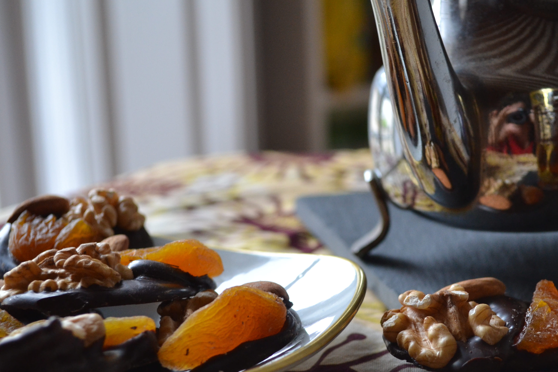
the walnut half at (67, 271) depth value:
30.7 centimetres
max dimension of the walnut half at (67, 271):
3.2 centimetres
